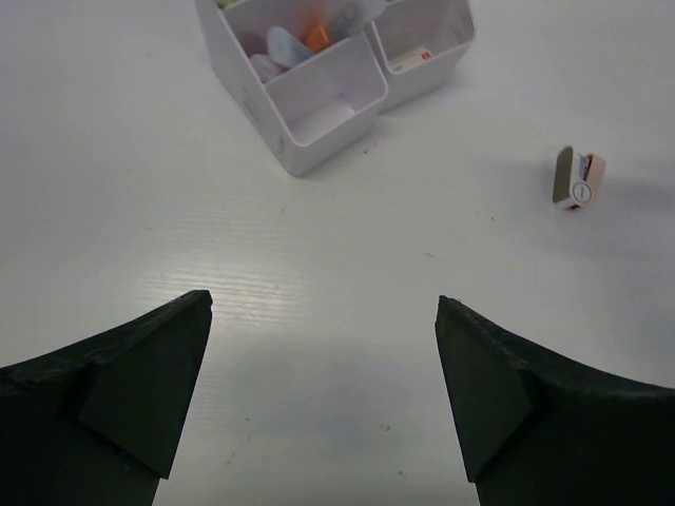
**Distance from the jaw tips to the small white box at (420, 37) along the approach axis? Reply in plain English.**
Measured along the approach axis, the fingertips are short of the small white box at (420, 37) by 0.331 m.

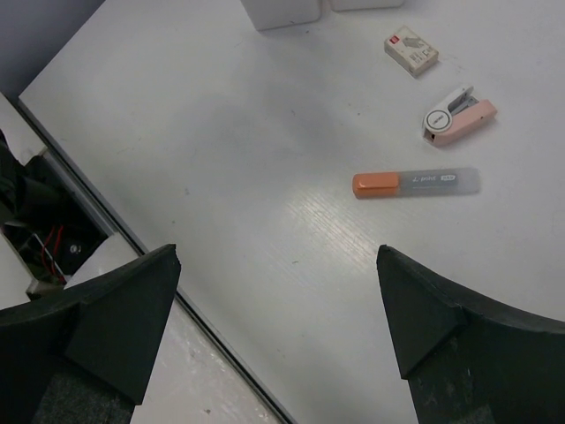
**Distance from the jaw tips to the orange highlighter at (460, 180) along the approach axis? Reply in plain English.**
Measured along the approach axis, the fingertips are short of the orange highlighter at (460, 180) by 0.152 m.

